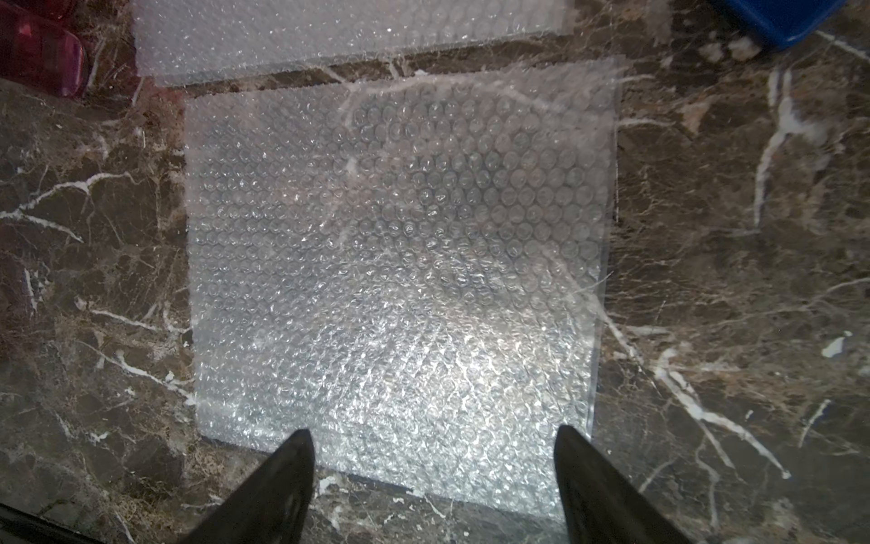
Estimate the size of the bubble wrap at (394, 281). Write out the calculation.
Real span ≈ 30.0 cm
Edge pixels: (189, 275), (597, 288)
Apparent span = sqrt((597 - 189)^2 + (288 - 275)^2) = 408 px
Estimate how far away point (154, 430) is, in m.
0.279
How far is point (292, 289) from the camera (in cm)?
22.9
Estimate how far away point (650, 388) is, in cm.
17.6
